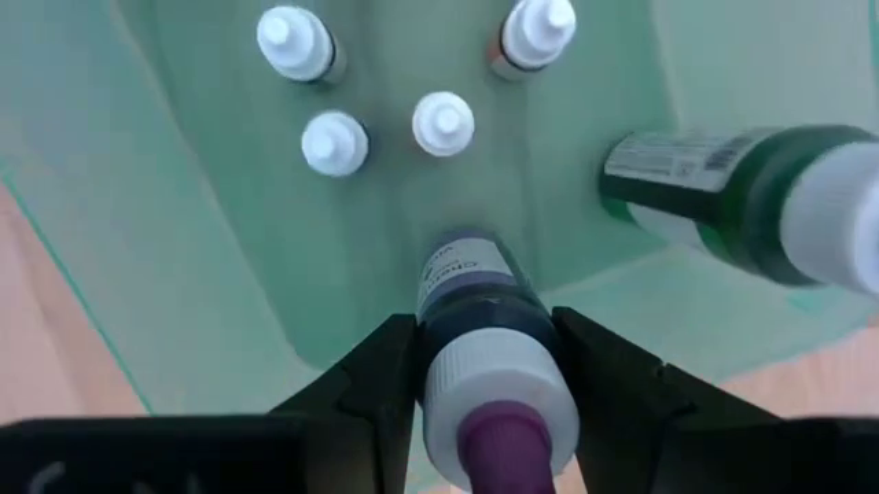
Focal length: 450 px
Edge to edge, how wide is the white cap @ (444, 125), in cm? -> 1.9
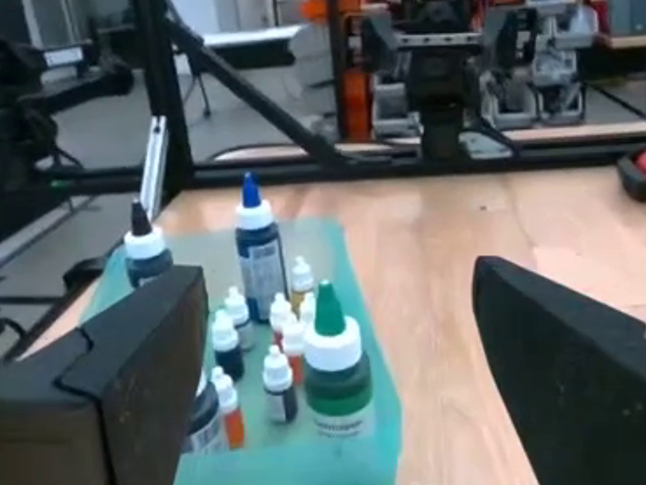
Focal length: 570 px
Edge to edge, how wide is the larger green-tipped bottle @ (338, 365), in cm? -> 2.9
